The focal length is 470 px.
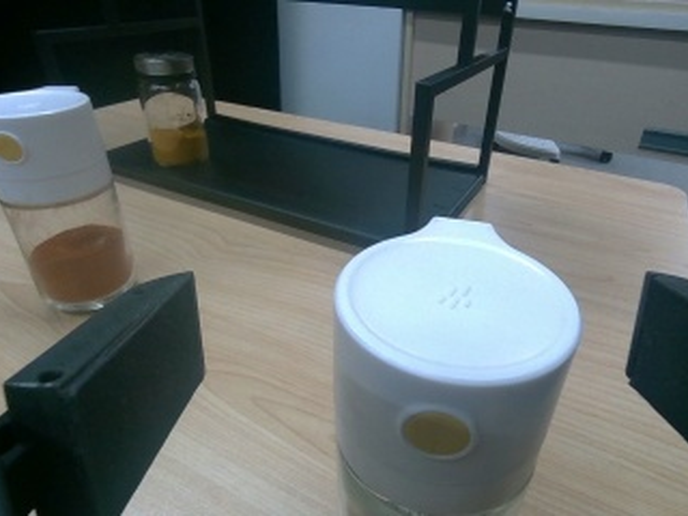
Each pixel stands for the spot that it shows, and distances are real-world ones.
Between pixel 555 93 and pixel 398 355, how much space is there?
5.422 feet

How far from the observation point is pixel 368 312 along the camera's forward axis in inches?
4.64

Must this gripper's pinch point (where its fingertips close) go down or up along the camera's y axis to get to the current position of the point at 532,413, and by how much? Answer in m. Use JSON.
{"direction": "down", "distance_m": 0.030}

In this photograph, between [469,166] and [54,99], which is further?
[469,166]

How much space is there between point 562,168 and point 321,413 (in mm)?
489

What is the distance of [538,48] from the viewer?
1.463 meters

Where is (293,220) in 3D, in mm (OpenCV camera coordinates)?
(-47, -36, 453)

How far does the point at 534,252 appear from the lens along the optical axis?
414 millimetres

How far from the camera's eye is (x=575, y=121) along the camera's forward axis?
1507 millimetres

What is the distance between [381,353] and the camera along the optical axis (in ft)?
0.349

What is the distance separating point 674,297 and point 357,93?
197.6 centimetres

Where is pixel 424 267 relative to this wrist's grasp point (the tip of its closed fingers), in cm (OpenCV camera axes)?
(0.7, -0.4, 2.2)

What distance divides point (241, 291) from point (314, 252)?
0.259ft

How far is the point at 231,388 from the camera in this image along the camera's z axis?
0.923ft

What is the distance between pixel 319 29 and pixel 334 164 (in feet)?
5.048

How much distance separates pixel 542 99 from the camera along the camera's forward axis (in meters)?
1.529

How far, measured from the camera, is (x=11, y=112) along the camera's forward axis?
0.878 feet

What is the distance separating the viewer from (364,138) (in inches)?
27.40

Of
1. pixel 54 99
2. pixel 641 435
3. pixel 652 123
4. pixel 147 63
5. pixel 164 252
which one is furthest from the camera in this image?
pixel 652 123

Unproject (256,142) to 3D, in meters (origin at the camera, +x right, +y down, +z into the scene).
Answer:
(-0.116, -0.155, 0.640)

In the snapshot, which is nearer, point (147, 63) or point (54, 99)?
point (54, 99)

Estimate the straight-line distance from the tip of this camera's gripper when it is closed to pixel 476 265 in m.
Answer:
0.032

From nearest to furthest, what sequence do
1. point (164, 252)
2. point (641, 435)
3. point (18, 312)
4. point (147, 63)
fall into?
point (641, 435), point (18, 312), point (164, 252), point (147, 63)

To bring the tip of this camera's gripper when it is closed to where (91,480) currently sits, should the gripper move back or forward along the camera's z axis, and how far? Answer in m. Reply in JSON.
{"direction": "back", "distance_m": 0.047}

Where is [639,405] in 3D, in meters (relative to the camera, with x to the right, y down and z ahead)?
(0.175, 0.087, 0.264)

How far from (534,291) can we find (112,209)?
0.298m

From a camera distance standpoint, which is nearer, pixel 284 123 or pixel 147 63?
pixel 147 63
